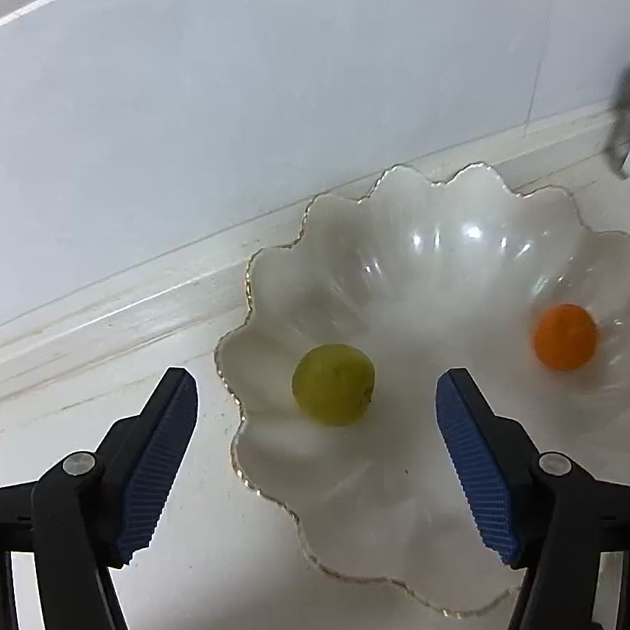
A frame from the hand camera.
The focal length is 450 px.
- Is the yellow-green fruit at [335, 375] thinner than 100 mm in width?
- Yes.
- From the large white scalloped bowl at [429, 276], in which camera directions and by how much does the yellow-green fruit at [335, 375] lie? Left/right, up/down, forward/back please. (Unit: millimetres)
- 72 mm to the left, then 52 mm down, then 81 mm back.
